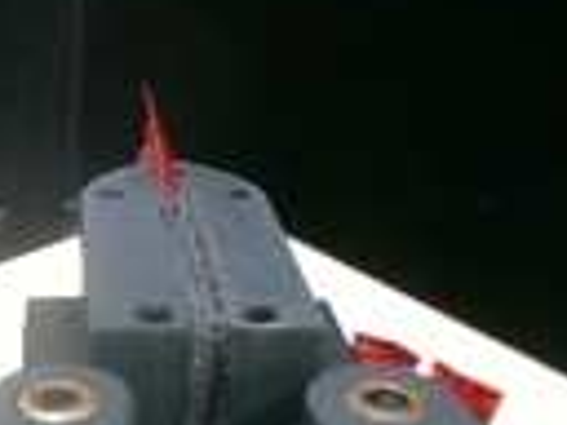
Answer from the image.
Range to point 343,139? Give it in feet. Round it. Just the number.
5
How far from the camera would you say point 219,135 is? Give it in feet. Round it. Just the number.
5
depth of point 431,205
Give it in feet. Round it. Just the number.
5
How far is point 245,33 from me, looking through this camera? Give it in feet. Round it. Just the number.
5
